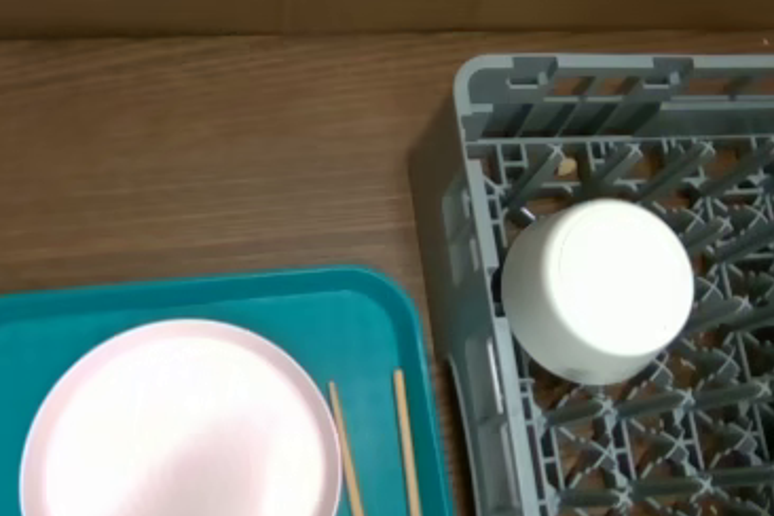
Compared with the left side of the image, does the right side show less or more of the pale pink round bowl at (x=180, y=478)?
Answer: Less
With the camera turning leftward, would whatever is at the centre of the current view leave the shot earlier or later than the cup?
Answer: Later
